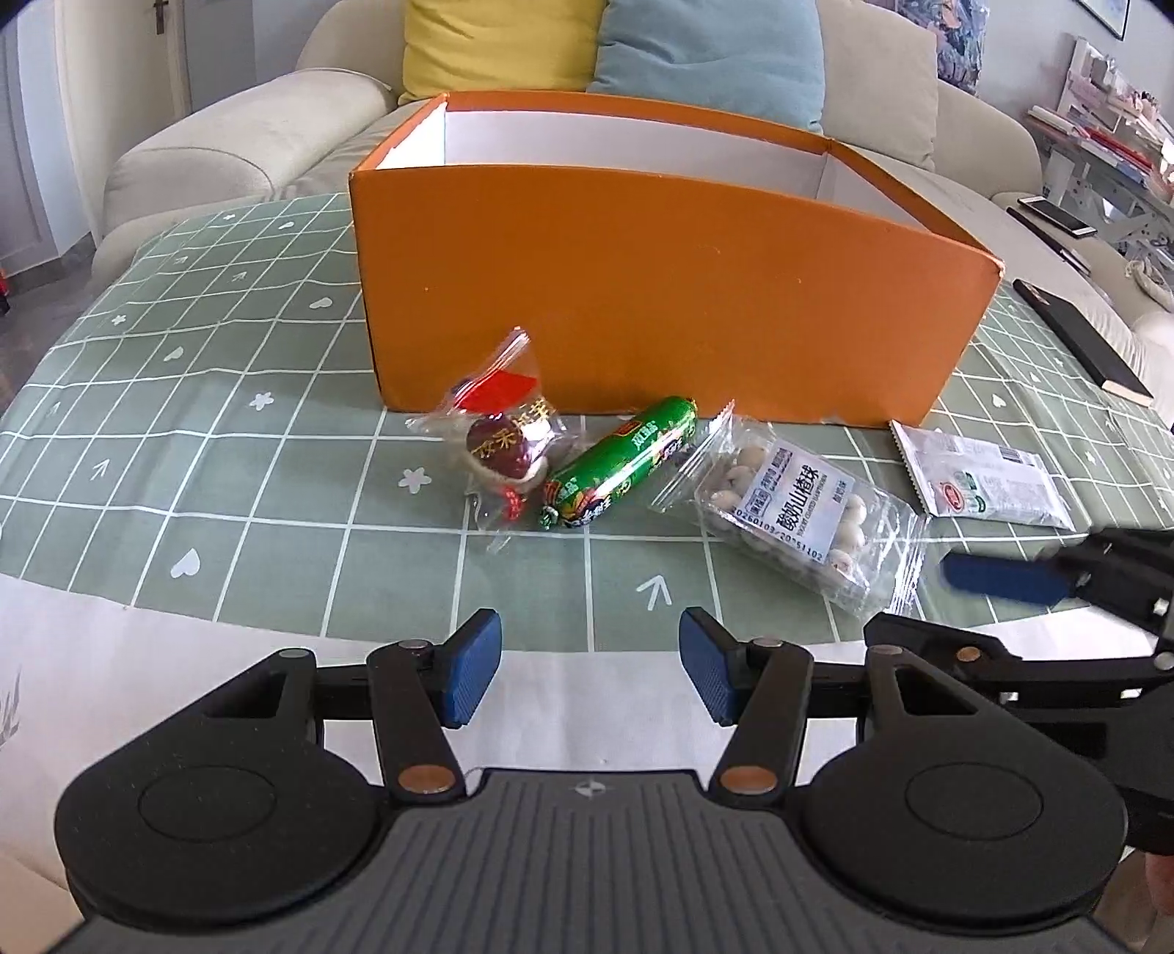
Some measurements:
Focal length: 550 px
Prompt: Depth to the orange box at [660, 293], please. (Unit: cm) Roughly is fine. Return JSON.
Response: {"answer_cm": 21}

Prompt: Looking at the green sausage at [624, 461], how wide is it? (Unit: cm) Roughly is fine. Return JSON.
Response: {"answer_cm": 2}

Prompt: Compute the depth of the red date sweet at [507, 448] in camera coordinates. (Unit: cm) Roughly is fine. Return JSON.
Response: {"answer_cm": 19}

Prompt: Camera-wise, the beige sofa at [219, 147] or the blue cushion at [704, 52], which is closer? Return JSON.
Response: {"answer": "beige sofa"}

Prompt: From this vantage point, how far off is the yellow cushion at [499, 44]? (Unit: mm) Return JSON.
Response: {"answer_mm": 756}

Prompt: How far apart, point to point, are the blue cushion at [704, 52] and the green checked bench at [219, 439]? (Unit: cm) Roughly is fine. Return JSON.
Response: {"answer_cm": 99}

